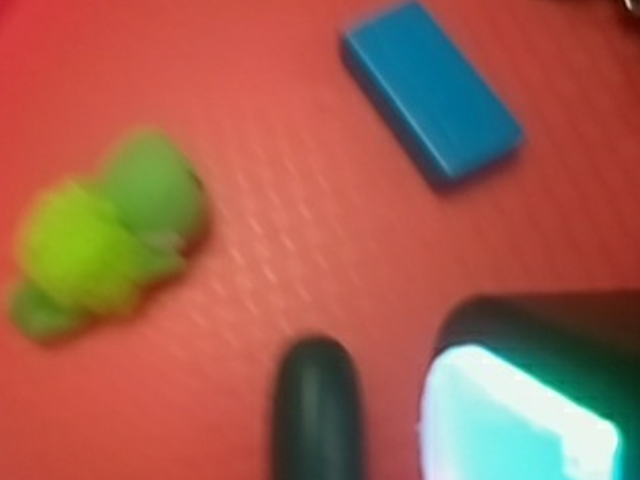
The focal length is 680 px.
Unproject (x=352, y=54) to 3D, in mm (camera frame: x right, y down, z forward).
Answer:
(12, -62, 230)

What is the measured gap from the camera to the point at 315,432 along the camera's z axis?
0.622ft

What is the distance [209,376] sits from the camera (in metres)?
0.213

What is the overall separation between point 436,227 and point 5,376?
0.487 feet

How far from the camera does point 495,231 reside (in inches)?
8.93

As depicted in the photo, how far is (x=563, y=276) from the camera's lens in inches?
8.79

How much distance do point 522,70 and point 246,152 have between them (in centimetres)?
9.9

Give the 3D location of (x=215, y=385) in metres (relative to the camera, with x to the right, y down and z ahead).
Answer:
(-0.032, 0.045, 0.212)

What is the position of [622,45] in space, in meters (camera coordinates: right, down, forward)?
(0.105, -0.067, 0.246)

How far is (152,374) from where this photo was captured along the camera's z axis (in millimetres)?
213

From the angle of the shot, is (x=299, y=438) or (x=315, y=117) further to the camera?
(x=315, y=117)

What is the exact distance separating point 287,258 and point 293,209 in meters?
0.017

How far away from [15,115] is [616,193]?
20.9 centimetres

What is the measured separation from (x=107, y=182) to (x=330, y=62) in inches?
3.70

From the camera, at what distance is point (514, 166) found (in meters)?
0.233

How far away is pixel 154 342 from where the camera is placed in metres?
0.216

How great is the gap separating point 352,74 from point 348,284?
73 mm

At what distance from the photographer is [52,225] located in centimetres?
19.3

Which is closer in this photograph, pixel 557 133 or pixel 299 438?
pixel 299 438

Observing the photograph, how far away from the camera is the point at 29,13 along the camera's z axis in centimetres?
25.0
